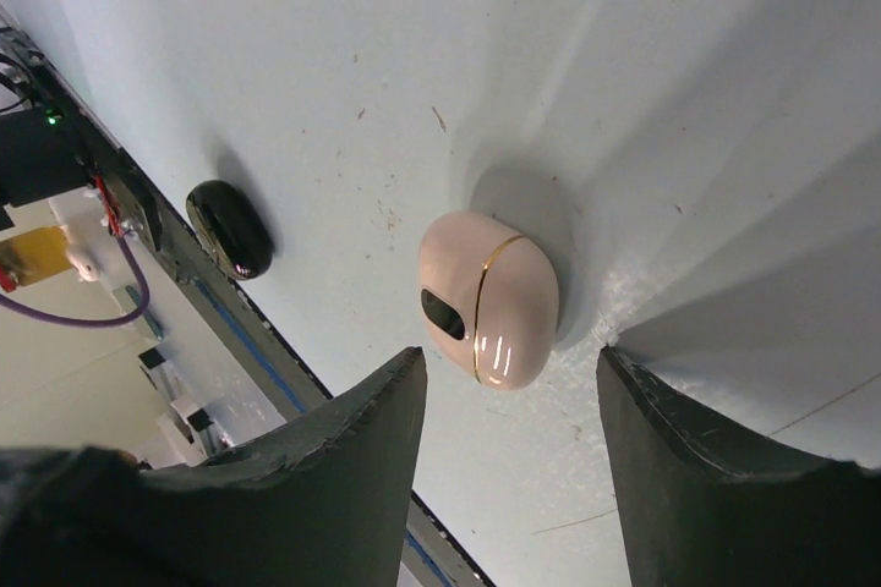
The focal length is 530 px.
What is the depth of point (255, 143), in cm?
23.0
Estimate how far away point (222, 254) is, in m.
0.267
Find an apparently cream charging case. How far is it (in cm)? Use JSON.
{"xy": [490, 300], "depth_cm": 13.5}
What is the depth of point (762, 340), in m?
0.115
